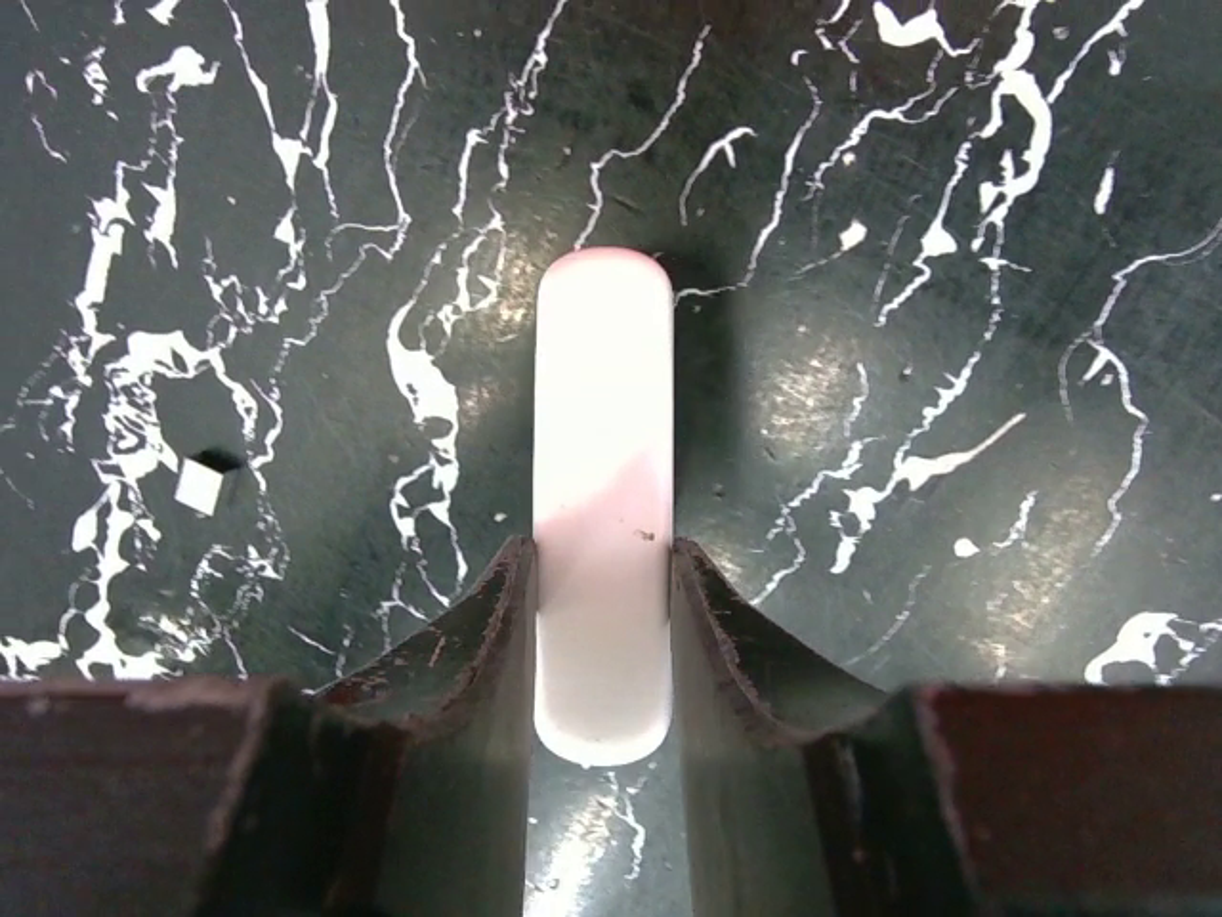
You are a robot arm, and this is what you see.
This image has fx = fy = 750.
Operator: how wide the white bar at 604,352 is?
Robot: Just about 28 mm.
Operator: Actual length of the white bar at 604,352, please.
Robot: 105 mm end to end.
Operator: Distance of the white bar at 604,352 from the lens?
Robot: I'd estimate 150 mm.
